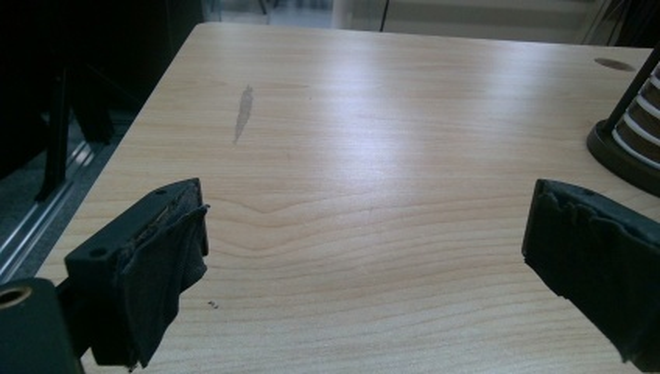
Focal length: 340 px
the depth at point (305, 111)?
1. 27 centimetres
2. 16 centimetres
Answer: 1.
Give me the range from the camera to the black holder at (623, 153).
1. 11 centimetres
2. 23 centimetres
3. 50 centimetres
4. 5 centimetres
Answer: 2.
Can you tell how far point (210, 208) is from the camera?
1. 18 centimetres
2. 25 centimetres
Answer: 1.
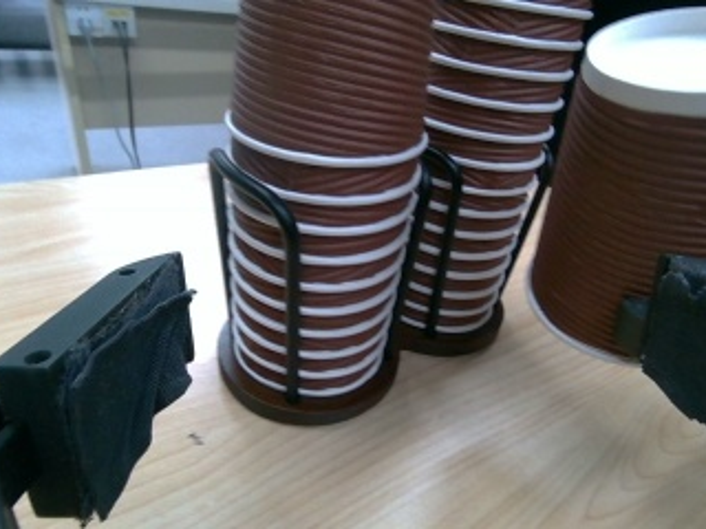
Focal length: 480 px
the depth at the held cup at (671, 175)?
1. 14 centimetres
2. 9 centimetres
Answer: 1.
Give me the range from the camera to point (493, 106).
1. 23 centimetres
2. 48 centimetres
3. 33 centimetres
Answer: 1.
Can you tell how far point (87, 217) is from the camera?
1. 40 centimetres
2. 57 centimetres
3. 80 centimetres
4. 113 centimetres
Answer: 1.
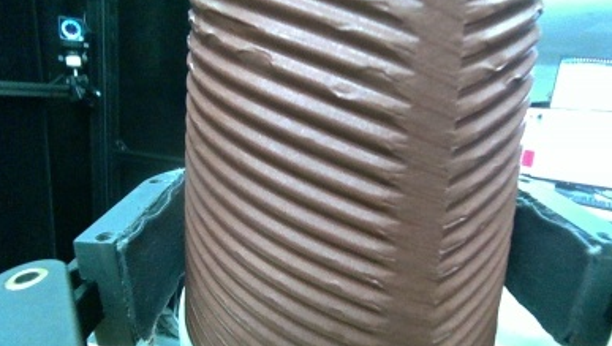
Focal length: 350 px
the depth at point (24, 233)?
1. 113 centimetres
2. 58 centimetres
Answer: 1.
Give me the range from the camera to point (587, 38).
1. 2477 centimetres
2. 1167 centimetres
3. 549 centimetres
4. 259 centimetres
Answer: 4.
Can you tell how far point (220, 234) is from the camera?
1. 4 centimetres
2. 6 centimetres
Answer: 2.
